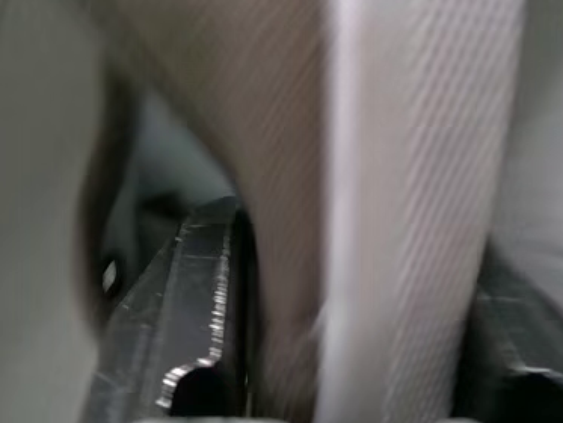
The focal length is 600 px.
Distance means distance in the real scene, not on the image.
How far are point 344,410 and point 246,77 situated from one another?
3.6 centimetres

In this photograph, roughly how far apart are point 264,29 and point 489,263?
38mm

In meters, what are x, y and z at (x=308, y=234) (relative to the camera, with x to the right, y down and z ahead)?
(0.003, 0.002, 0.062)

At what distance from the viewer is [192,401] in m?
0.059

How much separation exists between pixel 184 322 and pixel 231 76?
0.026m

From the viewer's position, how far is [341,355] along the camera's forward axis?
0.199 feet

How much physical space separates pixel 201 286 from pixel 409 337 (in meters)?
0.023

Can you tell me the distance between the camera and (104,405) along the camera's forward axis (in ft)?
0.189

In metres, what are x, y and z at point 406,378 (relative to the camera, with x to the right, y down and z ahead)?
(0.013, 0.017, 0.062)

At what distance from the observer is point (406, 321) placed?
6.1 cm

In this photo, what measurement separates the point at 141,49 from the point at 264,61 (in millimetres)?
16

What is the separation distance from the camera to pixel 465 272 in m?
0.063

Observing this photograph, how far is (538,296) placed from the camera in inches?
2.63

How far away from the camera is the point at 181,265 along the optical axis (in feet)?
0.226

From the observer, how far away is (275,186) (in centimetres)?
6.3

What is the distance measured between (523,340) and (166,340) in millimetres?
36

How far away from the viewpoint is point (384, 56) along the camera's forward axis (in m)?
0.056

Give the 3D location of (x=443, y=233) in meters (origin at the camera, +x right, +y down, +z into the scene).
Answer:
(0.016, 0.002, 0.060)
